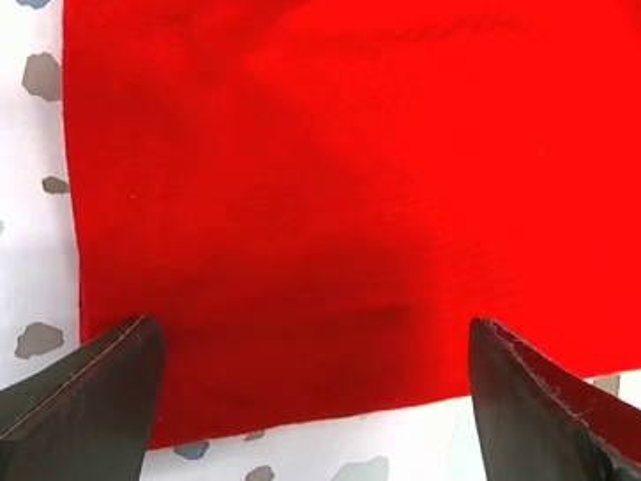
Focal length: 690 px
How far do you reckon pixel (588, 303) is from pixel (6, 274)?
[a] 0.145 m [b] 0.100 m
[a]
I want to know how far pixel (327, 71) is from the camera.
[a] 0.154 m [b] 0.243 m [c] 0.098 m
[a]
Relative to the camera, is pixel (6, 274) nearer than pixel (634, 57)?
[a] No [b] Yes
[b]
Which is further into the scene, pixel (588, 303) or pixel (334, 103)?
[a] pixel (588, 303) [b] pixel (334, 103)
[a]
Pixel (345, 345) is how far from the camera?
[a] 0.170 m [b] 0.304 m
[a]
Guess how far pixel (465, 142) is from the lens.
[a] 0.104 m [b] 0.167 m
[b]
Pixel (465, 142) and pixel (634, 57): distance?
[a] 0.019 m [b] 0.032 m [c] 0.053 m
[c]
